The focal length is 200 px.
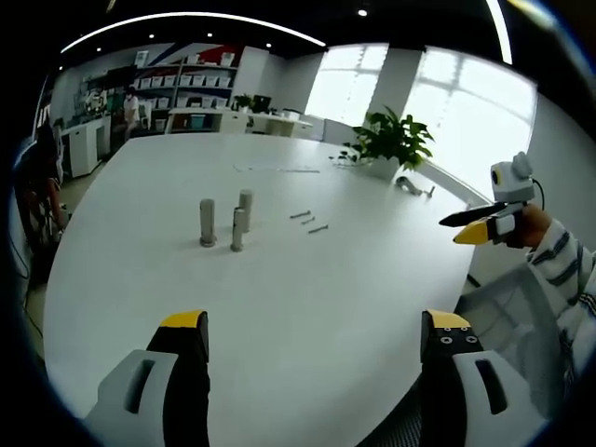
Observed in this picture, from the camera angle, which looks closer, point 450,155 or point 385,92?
point 450,155

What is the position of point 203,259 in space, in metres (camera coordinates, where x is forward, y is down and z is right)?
(0.229, 0.041, -0.141)

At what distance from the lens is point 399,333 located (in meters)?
0.21

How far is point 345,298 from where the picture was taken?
245 mm

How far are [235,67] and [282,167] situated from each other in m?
5.18

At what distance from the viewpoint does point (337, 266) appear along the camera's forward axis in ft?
0.96

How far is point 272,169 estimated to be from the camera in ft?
1.89

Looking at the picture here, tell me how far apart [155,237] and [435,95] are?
3056 millimetres

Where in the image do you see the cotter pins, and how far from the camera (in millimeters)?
(308, 221), 379 millimeters

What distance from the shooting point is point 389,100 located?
2.33 m

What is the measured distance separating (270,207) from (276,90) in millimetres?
5960

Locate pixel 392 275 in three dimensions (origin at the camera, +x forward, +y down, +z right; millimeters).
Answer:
(310, 80, 138)

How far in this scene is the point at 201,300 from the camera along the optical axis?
182mm

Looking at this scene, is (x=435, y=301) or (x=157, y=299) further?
(x=435, y=301)

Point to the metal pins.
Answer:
[238, 230]

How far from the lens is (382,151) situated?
825 millimetres

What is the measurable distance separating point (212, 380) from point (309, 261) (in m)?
0.21

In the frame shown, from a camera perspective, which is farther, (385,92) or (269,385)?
(385,92)

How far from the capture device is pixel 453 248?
0.49 m
